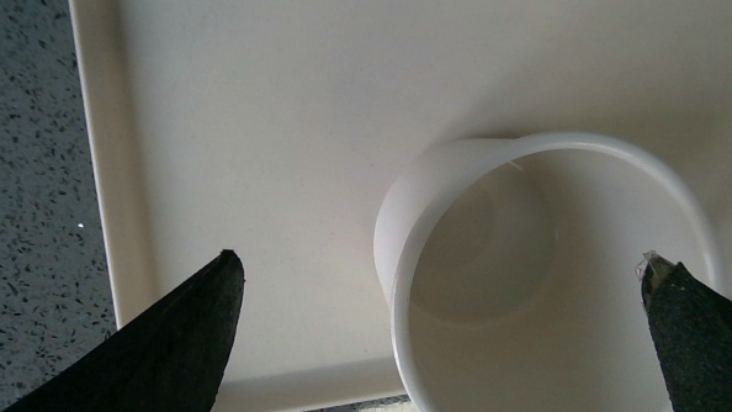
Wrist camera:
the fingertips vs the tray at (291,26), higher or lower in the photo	lower
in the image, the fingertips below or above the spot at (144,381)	above
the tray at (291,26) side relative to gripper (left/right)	left
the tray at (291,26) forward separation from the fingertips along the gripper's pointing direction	0.126 metres
